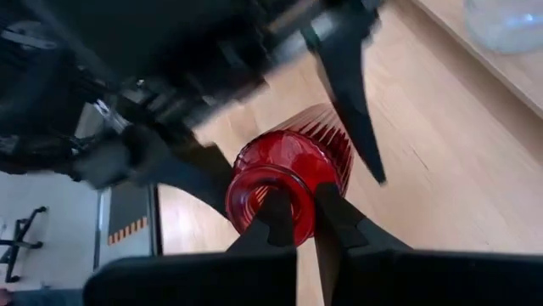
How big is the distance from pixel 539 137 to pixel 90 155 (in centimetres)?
33.4

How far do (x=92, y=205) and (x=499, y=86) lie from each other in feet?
8.52

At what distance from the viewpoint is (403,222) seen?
0.878ft

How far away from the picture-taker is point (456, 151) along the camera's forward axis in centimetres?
26.2

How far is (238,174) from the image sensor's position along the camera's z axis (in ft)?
0.35

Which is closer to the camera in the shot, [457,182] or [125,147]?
[125,147]

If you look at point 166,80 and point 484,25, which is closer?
point 166,80

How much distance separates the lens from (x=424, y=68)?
0.31m

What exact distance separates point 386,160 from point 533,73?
0.446 feet

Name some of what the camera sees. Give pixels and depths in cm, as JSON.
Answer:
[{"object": "red vase", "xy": [288, 173], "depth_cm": 10.0}]

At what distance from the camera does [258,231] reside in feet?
0.22

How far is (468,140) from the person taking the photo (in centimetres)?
26.0

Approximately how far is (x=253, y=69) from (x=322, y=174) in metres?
0.06

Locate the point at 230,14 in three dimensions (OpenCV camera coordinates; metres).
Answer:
(-0.016, -0.056, 0.111)

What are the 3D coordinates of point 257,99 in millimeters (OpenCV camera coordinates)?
(-20, -83, 441)

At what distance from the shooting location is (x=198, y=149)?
6.18 inches

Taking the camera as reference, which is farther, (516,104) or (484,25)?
(516,104)

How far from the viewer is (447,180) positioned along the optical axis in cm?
25.9
